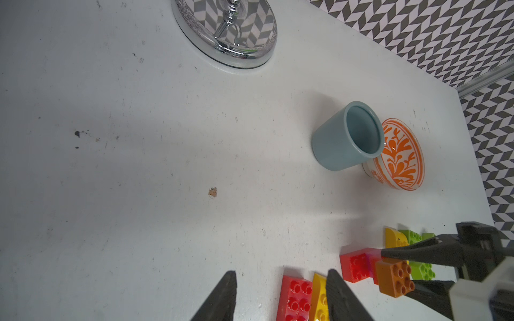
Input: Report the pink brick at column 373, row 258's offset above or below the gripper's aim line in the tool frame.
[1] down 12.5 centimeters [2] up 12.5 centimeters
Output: [1]
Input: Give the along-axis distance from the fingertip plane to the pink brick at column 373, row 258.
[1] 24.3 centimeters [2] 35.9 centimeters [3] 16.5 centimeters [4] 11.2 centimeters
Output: [4]
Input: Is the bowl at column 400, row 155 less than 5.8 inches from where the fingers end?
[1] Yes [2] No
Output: [2]
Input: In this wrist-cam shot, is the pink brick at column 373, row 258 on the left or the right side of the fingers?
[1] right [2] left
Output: [1]
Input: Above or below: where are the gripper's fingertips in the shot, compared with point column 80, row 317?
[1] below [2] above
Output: [2]
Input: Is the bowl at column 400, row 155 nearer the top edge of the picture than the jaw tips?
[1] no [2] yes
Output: [2]
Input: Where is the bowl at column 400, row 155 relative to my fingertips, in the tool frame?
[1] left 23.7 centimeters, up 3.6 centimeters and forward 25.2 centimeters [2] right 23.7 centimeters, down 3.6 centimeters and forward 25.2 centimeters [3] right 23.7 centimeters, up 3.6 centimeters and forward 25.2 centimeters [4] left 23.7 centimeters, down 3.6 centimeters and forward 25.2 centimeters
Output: [2]
